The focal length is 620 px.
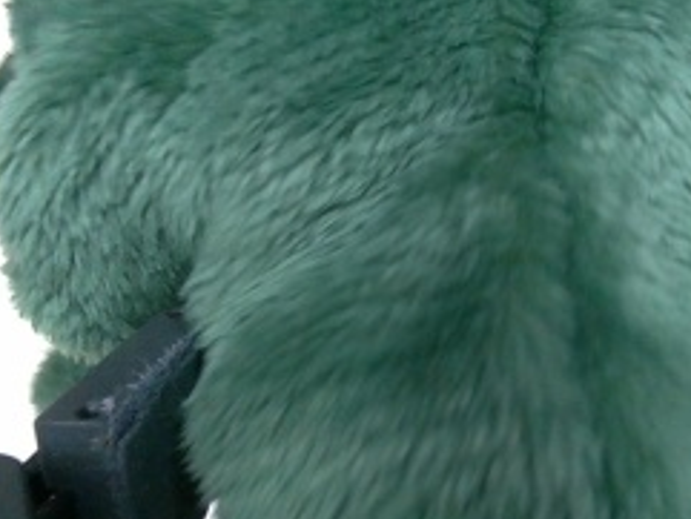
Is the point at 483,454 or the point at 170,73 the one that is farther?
the point at 170,73

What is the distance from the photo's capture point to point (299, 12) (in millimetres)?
80

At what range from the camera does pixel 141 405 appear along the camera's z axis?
0.072 meters

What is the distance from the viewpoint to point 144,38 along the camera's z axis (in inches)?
3.38

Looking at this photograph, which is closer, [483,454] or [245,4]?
[483,454]

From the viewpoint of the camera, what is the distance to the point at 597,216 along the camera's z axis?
0.065 meters

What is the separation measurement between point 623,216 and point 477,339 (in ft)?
0.071

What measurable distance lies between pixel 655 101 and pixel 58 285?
3.21 inches

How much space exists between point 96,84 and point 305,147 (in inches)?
1.16

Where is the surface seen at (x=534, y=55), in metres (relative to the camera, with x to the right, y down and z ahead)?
(0.022, -0.024, 0.072)

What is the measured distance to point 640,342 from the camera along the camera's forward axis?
60 millimetres

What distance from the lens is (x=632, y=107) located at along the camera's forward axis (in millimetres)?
70

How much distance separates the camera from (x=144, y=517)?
0.073 m

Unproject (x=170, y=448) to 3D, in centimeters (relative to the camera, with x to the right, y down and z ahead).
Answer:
(-2.1, 2.3, 7.7)

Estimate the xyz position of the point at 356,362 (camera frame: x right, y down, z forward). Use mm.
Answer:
(1, 11, 66)

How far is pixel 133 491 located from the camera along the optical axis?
71 mm

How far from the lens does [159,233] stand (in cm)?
8.7

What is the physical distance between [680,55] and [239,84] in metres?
0.055
